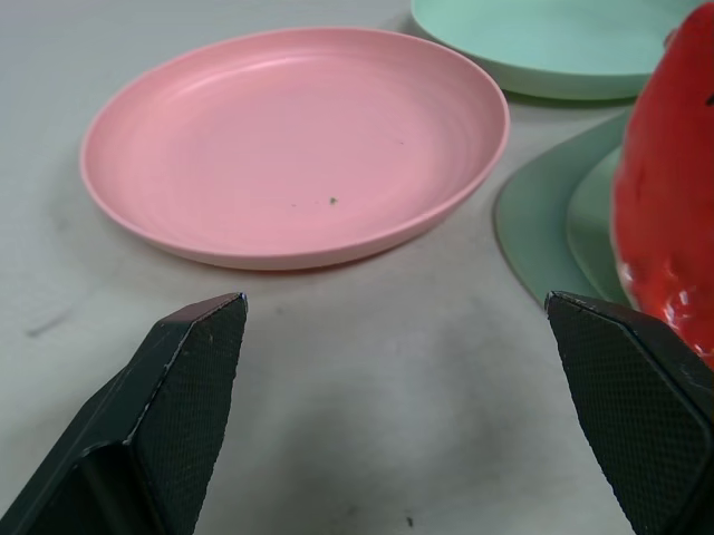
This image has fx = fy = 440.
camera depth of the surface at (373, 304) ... 16.0 cm.
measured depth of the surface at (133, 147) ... 22.0 cm.
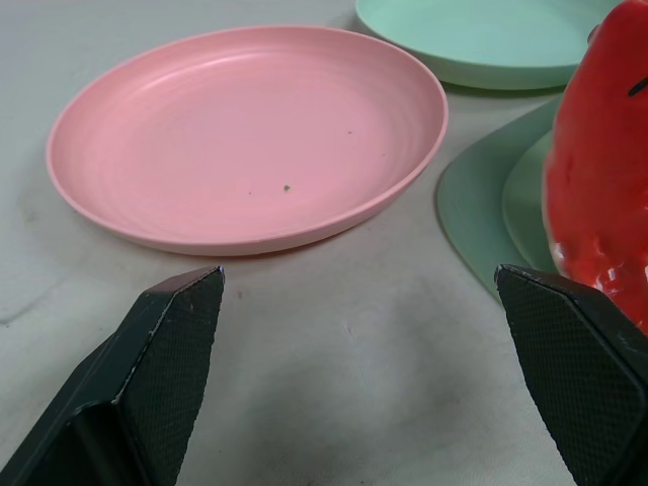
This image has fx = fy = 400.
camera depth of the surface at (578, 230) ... 13.0 cm.
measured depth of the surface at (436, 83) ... 20.7 cm.
